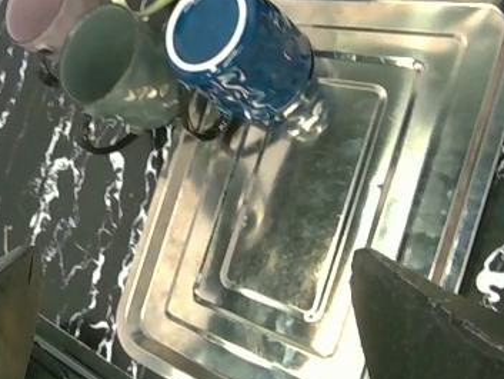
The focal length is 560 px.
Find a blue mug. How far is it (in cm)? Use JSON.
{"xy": [234, 49], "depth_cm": 38.3}
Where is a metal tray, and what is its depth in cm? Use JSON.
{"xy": [234, 309], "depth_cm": 43.7}
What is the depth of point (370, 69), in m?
0.416
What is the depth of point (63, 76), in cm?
48.5
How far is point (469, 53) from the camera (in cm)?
37.6
